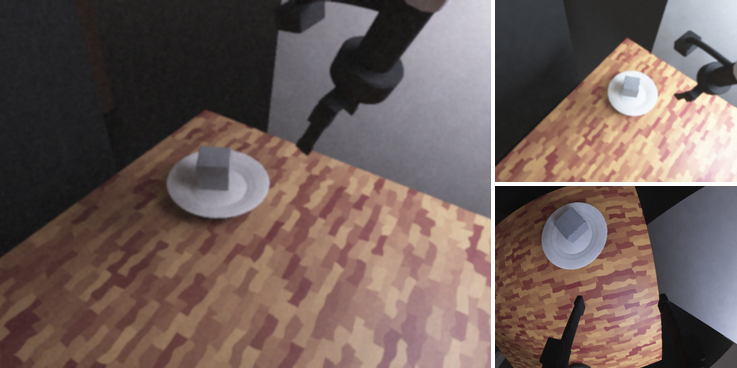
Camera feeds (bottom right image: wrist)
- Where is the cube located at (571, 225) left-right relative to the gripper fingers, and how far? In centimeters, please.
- 9.2 centimeters left
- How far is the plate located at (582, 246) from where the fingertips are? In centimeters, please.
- approx. 16.5 centimeters
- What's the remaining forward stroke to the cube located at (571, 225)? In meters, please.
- approx. 0.098 meters
